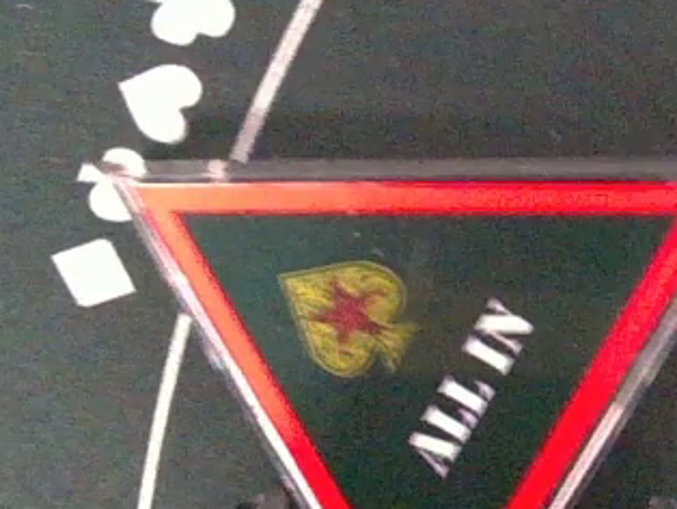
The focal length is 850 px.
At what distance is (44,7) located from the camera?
3.97 inches

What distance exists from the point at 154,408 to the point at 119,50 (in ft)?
0.136

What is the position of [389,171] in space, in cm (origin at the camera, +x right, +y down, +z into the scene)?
(0.5, -0.9, 8.7)

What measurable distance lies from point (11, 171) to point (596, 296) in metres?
0.068

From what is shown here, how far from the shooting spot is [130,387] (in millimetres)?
103

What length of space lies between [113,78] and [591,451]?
0.067m

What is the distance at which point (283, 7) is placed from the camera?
0.096m

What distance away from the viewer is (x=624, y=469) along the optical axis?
9.3 centimetres

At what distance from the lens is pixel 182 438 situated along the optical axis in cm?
10.2

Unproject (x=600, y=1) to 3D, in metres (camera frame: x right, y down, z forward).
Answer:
(0.029, -0.028, 0.090)

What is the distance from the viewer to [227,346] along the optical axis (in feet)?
0.296

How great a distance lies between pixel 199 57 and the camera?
98 millimetres

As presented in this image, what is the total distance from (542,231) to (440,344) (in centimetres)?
1.5

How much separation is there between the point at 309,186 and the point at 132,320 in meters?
0.029

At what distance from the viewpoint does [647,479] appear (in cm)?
9.3

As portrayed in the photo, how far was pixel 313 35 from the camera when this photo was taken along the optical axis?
3.76 inches

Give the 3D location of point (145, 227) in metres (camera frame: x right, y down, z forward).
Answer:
(-0.020, -0.003, 0.092)
